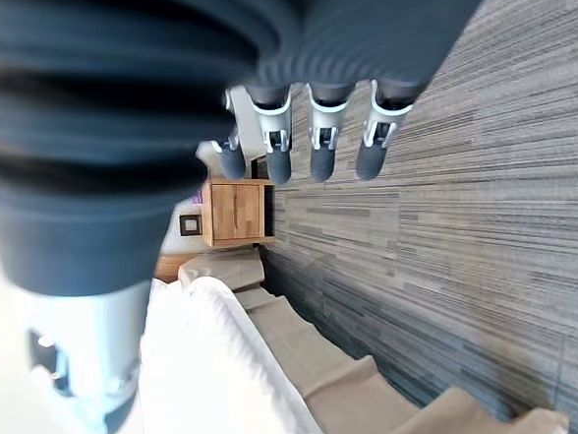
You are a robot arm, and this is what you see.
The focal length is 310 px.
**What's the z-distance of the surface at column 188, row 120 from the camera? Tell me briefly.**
6.6cm.

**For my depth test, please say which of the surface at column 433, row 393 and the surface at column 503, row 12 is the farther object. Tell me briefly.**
That's the surface at column 433, row 393.

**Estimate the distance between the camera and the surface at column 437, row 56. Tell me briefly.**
Estimated at 9.6cm.

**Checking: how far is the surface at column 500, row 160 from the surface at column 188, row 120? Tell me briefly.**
Straight line: 82.0cm.

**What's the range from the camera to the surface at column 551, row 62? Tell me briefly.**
61.8cm.

